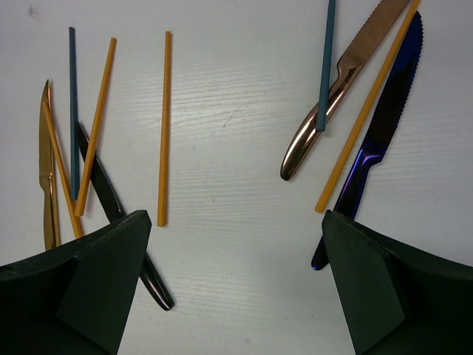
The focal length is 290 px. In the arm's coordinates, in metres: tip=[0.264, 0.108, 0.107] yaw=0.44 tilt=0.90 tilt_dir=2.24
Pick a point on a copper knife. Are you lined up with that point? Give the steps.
Copper knife: pixel (368, 38)
Going straight down, the gripper lands at: (270, 201)
Error right in the image: about 0.079 m
Error up in the image: about 0.128 m
Image right, in the arm's axes = (cos(yaw), sin(yaw)) = (cos(0.44), sin(0.44)) = (0.905, 0.426)
Image up, in the arm's axes = (-sin(yaw), cos(yaw)) = (-0.426, 0.905)
Move = error right * image right + error up * image up = 0.079 * (0.905, 0.426) + 0.128 * (-0.426, 0.905) = (0.017, 0.149) m
Goal = tip + move = (0.264, 0.108) + (0.017, 0.149) = (0.281, 0.257) m
Distance to move = sqrt(0.017^2 + 0.149^2) = 0.150 m
Lined up (within 0.02 m)? 0.150 >= 0.02, so no
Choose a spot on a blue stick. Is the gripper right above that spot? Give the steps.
Blue stick: pixel (330, 15)
Going straight down, the gripper lands at: (270, 201)
Error right in the image: about 0.051 m
Error up in the image: about 0.149 m
Image right, in the arm's axes = (cos(yaw), sin(yaw)) = (cos(0.44), sin(0.44)) = (0.905, 0.426)
Image up, in the arm's axes = (-sin(yaw), cos(yaw)) = (-0.426, 0.905)
Move = error right * image right + error up * image up = 0.051 * (0.905, 0.426) + 0.149 * (-0.426, 0.905) = (-0.017, 0.157) m
Goal = tip + move = (0.264, 0.108) + (-0.017, 0.157) = (0.247, 0.265) m
Distance to move = sqrt((-0.017)^2 + 0.157^2) = 0.158 m
Lined up (within 0.02 m)? 0.158 >= 0.02, so no
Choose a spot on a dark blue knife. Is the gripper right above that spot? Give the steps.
Dark blue knife: pixel (395, 94)
Going straight down, the gripper lands at: (270, 201)
Error right in the image: about 0.098 m
Error up in the image: about 0.083 m
Image right, in the arm's axes = (cos(yaw), sin(yaw)) = (cos(0.44), sin(0.44)) = (0.905, 0.426)
Image up, in the arm's axes = (-sin(yaw), cos(yaw)) = (-0.426, 0.905)
Move = error right * image right + error up * image up = 0.098 * (0.905, 0.426) + 0.083 * (-0.426, 0.905) = (0.053, 0.117) m
Goal = tip + move = (0.264, 0.108) + (0.053, 0.117) = (0.317, 0.225) m
Distance to move = sqrt(0.053^2 + 0.117^2) = 0.128 m
Lined up (within 0.02 m)? 0.128 >= 0.02, so no
